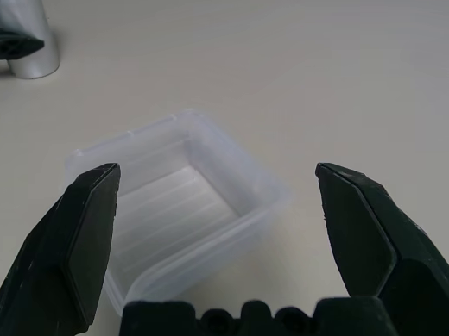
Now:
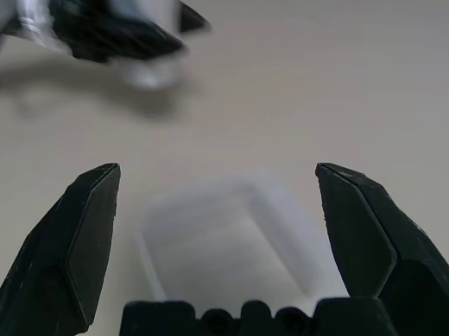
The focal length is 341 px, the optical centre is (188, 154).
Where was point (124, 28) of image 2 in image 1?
moved
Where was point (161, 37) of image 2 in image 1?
moved
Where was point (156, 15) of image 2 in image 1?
moved
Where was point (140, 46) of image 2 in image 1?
moved
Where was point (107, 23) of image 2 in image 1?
moved
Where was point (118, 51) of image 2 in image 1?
moved
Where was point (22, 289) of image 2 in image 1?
on the gripper
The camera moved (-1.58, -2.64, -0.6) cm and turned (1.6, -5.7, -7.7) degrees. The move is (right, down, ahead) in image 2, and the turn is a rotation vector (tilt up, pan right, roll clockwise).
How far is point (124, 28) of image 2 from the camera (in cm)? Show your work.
In image 1: it moved, so can't triangulate
Depth by eye ~ 26.2 cm
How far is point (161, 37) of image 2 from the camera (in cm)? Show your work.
In image 1: it moved, so can't triangulate
Depth by eye ~ 26.3 cm
